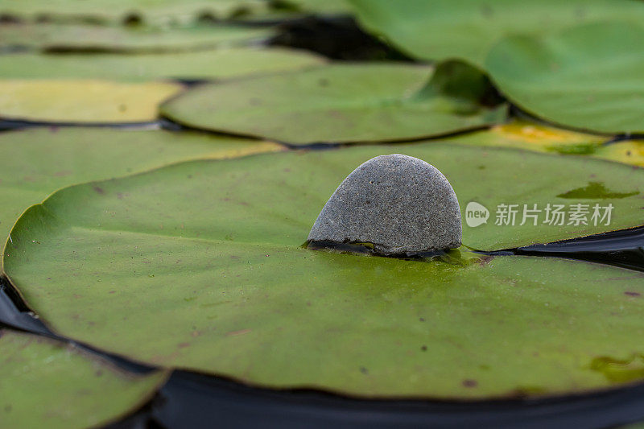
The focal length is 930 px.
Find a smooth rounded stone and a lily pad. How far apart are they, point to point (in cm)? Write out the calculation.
Smooth rounded stone: at (392, 208), depth ≈ 34.5 cm
Lily pad: at (335, 105), depth ≈ 53.1 cm
Gap across the image ≈ 6.3 cm
Depth gap = 53.1 - 34.5 = 18.6 cm
Distance = √(gap across the image² + depth gap²) = √(6.3² + 18.6²) = 19.6 cm
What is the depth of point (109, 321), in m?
0.310
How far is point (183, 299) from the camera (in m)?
0.322
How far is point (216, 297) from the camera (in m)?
0.322
